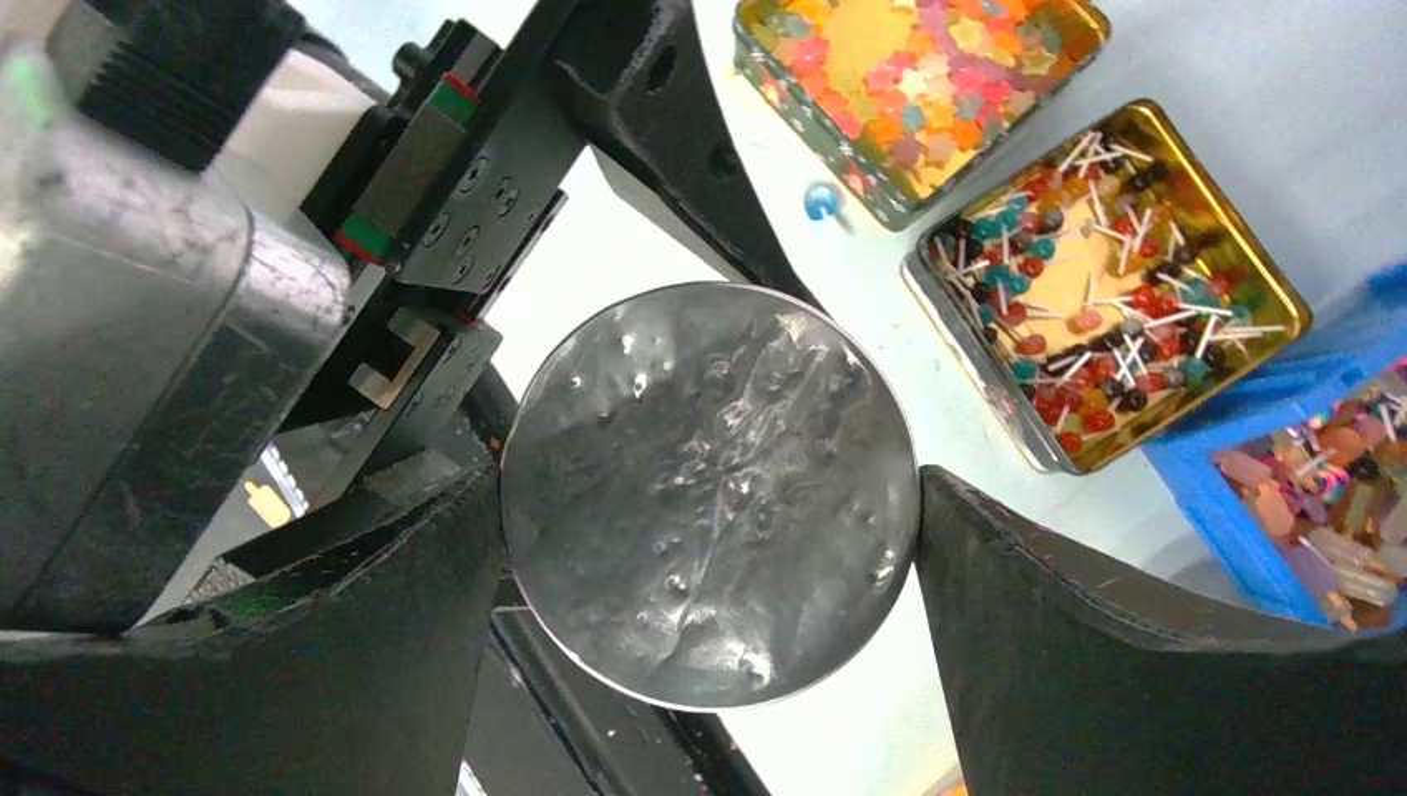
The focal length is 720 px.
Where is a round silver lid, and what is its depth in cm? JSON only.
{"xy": [710, 473], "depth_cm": 13.0}
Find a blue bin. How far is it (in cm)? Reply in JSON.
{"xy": [1351, 347], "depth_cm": 37.6}
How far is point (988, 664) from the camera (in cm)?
10.5
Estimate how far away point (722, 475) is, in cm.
13.0
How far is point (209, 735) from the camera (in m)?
0.063
